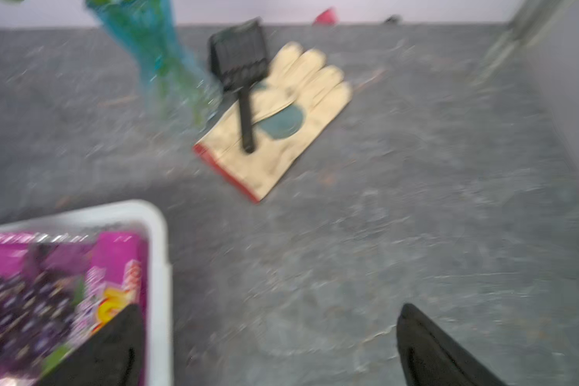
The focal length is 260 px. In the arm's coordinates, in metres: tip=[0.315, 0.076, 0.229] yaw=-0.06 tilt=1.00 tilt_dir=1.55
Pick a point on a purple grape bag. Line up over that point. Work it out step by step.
Purple grape bag: at (26, 294)
Where the gripper would land: (279, 333)
Offset right in the picture ~ -0.209 m
Offset up in the picture ~ 0.025 m
Picture right, in the arm's axes = (cos(yaw), sin(yaw)) = (cos(-0.06), sin(-0.06)) = (0.998, -0.060)
Picture up, in the arm's axes = (-sin(yaw), cos(yaw)) = (0.060, 0.998)
Move = offset right * picture right + offset up * picture up = -0.209 * (0.998, -0.060) + 0.025 * (0.060, 0.998) = (-0.207, 0.037) m
Target = tip + move = (0.315, 0.076) + (-0.207, 0.037) = (0.108, 0.113) m
Length of the move = sqrt((-0.207)**2 + 0.037**2) = 0.210 m
Lined up already (within 0.02 m)? 0.210 >= 0.02, so no
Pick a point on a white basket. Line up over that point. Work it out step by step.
White basket: at (138, 215)
Where the gripper would land: (279, 333)
Offset right in the picture ~ -0.128 m
Offset up in the picture ~ 0.087 m
Picture right, in the arm's axes = (cos(yaw), sin(yaw)) = (cos(-0.06), sin(-0.06)) = (0.998, -0.060)
Picture up, in the arm's axes = (-sin(yaw), cos(yaw)) = (0.060, 0.998)
Move = offset right * picture right + offset up * picture up = -0.128 * (0.998, -0.060) + 0.087 * (0.060, 0.998) = (-0.123, 0.095) m
Target = tip + move = (0.315, 0.076) + (-0.123, 0.095) = (0.192, 0.171) m
Length of the move = sqrt((-0.123)**2 + 0.095**2) = 0.155 m
Lined up already (within 0.02 m)? 0.155 >= 0.02, so no
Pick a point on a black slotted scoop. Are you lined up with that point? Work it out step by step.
Black slotted scoop: at (239, 53)
Where the gripper would land: (279, 333)
Offset right in the picture ~ -0.058 m
Offset up in the picture ~ 0.369 m
Picture right, in the arm's axes = (cos(yaw), sin(yaw)) = (cos(-0.06), sin(-0.06)) = (0.998, -0.060)
Picture up, in the arm's axes = (-sin(yaw), cos(yaw)) = (0.060, 0.998)
Move = offset right * picture right + offset up * picture up = -0.058 * (0.998, -0.060) + 0.369 * (0.060, 0.998) = (-0.036, 0.372) m
Target = tip + move = (0.315, 0.076) + (-0.036, 0.372) = (0.279, 0.448) m
Length of the move = sqrt((-0.036)**2 + 0.372**2) = 0.374 m
Lined up (within 0.02 m)? 0.374 >= 0.02, so no
